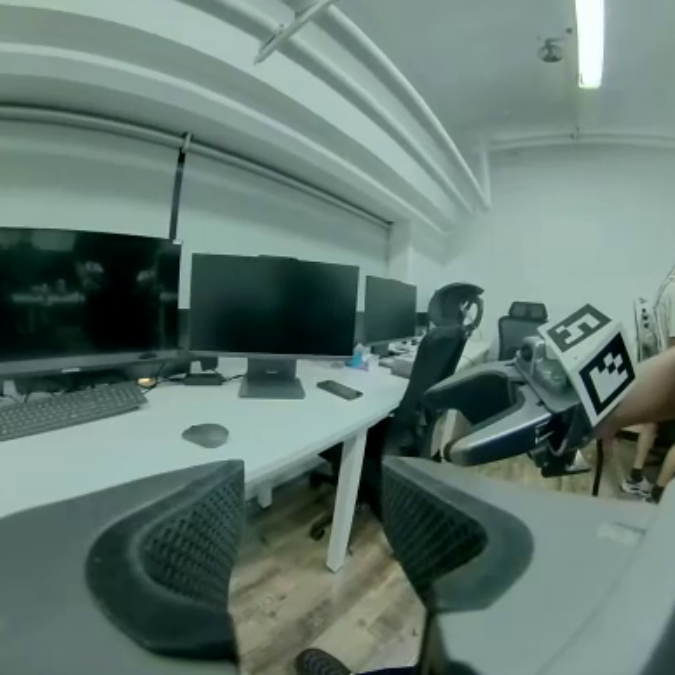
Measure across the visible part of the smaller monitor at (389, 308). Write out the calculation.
Actual size: about 31.5 cm
Opposite edges: (389, 279), (389, 340)
Size in pixels = 340 - 279 = 61 px
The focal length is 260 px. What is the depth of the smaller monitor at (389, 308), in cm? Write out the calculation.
Depth = focal length * actual size / size in pixels = 260 * 31.5 / 61 = 134.3 cm
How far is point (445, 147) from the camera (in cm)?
128.1
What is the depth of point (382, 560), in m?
0.905
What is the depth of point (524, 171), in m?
2.135
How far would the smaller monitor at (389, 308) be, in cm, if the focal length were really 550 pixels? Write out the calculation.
Depth = focal length * actual size / size in pixels = 550 * 31.5 / 61 = 284.0 cm
